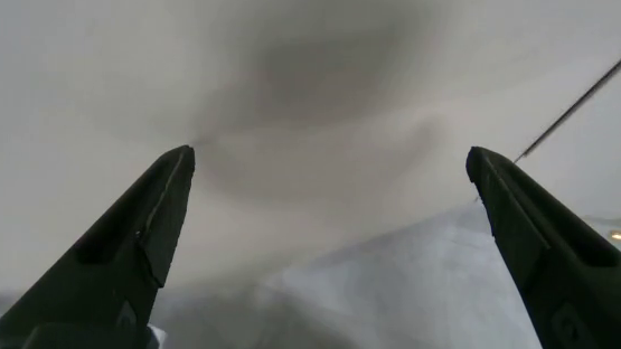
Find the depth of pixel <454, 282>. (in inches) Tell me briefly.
24.6 inches, roughly.
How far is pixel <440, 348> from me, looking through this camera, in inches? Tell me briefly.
The depth is 23.7 inches.
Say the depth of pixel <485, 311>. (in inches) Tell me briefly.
23.7 inches from the camera.
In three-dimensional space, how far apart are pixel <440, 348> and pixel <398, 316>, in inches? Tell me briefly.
Around 3.1 inches, point to point.
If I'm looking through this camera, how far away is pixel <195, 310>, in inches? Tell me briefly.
The depth is 28.0 inches.
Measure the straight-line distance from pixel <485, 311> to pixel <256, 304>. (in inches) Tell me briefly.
My estimate is 15.6 inches.
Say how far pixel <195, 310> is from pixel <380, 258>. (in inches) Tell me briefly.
~14.6 inches
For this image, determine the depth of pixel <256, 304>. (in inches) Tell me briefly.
I'd say 27.0 inches.
